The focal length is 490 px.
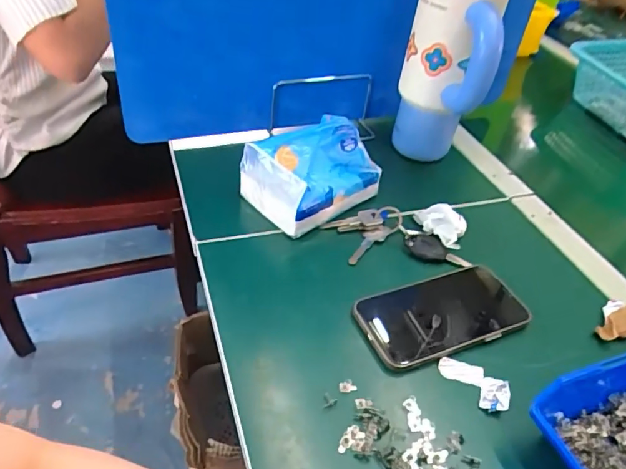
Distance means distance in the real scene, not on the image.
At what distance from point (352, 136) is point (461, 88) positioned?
0.442 feet

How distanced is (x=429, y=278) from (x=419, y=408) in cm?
14.4

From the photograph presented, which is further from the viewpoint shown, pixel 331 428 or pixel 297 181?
pixel 297 181

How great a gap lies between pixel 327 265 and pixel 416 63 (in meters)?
0.280

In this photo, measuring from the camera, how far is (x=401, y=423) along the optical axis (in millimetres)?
383

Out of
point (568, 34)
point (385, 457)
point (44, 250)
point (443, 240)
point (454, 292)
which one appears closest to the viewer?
point (385, 457)

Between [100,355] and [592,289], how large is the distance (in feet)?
3.686

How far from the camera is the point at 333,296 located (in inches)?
18.50

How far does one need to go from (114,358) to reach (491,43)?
1113 mm

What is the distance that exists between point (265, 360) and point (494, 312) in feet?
0.718

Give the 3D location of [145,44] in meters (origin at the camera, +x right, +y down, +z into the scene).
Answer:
(-0.192, -0.217, 0.548)

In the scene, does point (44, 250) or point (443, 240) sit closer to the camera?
point (443, 240)

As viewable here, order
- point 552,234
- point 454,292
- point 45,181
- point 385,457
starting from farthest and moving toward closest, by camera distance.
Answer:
point 45,181 → point 552,234 → point 454,292 → point 385,457

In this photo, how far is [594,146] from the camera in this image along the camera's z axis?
0.886m

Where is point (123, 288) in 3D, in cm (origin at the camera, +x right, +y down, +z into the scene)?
(-51.9, 14.8, 131.3)

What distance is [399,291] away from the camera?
1.578 feet

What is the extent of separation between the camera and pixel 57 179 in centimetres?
98.4

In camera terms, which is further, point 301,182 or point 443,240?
point 443,240

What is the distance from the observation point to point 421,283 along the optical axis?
1.617ft

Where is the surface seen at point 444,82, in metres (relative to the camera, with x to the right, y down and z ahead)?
(0.155, -0.180, 0.581)

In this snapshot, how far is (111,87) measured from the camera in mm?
1037

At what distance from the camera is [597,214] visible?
93.6 centimetres

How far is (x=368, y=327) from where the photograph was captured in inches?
17.46
